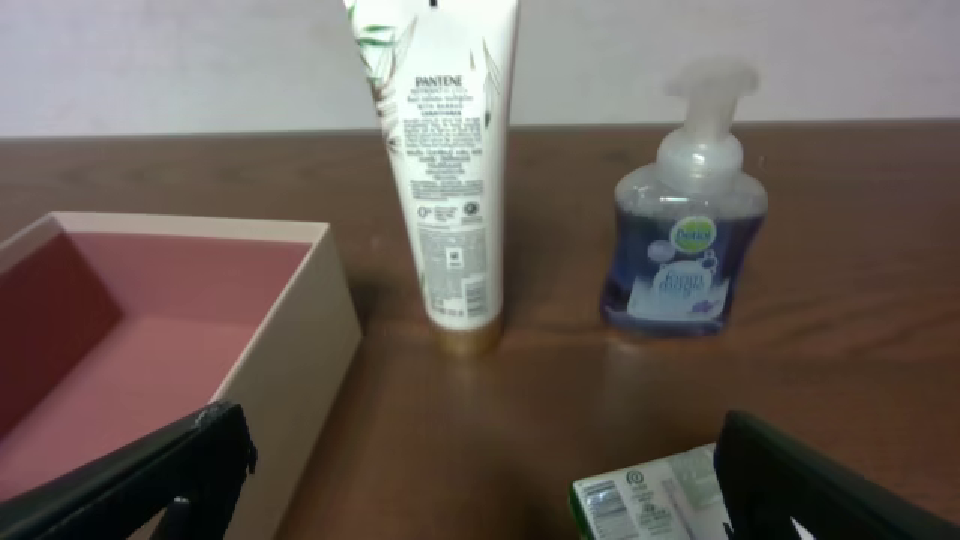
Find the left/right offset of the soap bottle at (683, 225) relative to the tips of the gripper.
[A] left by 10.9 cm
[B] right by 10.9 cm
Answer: B
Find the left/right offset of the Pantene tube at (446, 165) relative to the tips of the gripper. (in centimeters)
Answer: left by 1.5 cm
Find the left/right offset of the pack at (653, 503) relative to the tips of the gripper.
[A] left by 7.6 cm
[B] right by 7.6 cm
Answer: B
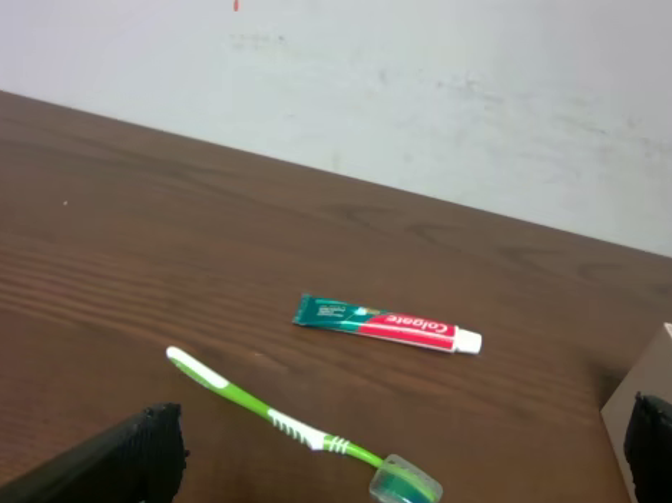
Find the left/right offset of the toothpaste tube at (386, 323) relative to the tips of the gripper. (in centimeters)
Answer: left by 0.8 cm
